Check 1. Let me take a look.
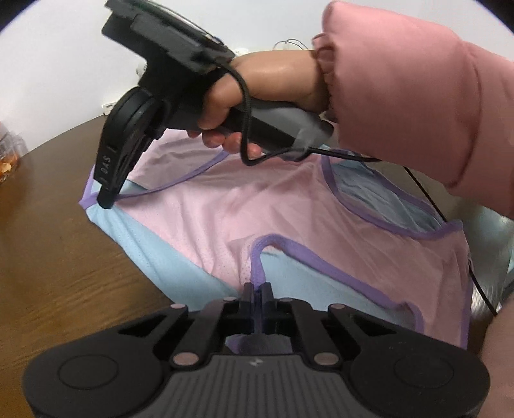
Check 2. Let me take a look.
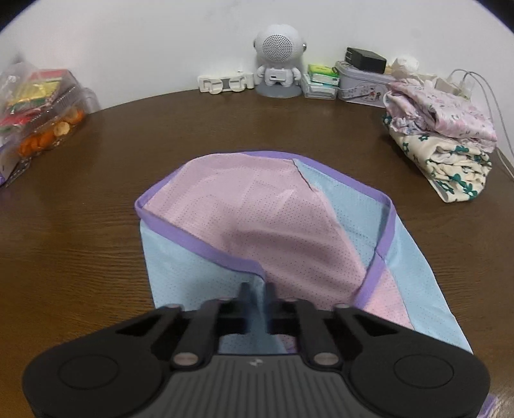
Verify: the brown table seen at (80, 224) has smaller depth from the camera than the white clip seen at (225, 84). yep
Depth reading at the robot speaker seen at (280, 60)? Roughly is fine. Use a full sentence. The z-distance from the camera to the robot speaker seen at (280, 60) is 12 inches.
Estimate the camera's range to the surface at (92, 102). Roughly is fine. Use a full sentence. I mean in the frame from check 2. The photo places the surface at (92, 102) at a depth of 16 inches.
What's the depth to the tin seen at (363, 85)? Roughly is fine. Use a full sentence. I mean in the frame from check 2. Along the camera's viewing axis, the tin seen at (363, 85) is 13 inches out.
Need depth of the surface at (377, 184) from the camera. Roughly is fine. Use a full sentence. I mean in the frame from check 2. The distance between the lens and the surface at (377, 184) is 9 inches.
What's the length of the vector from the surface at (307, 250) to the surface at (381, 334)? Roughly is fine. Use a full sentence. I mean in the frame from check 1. The Euclidean distance from the surface at (307, 250) to the surface at (381, 334) measures 5 inches.
